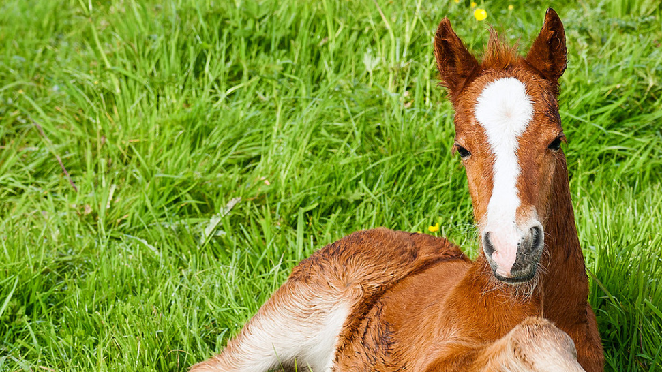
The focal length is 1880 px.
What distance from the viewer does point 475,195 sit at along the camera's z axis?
4.94 metres

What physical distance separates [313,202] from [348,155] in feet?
1.37

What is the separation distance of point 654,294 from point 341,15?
3.21 m

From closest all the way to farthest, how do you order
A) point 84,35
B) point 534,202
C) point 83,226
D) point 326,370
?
point 534,202 → point 326,370 → point 83,226 → point 84,35

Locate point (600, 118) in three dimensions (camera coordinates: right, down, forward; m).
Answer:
(1.20, -0.30, 8.39)

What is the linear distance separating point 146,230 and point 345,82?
139cm

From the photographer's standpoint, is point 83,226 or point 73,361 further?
point 83,226

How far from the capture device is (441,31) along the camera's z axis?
542 centimetres

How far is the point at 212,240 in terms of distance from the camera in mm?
7791

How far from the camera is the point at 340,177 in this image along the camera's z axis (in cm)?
814

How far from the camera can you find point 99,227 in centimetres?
790

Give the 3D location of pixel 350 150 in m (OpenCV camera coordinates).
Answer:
(0.09, -0.16, 8.34)

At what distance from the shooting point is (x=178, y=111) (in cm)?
862

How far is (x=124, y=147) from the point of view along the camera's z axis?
8.56 m

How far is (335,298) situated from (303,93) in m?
2.62

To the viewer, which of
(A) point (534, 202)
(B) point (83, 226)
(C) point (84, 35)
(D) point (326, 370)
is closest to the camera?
(A) point (534, 202)

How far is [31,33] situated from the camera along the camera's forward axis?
10.4 metres

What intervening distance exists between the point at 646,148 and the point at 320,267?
2368 mm

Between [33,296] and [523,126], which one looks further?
[33,296]

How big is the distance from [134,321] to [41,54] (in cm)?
379

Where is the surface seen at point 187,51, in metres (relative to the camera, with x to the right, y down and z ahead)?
(-0.70, -0.66, 9.19)

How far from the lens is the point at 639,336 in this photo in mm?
6447
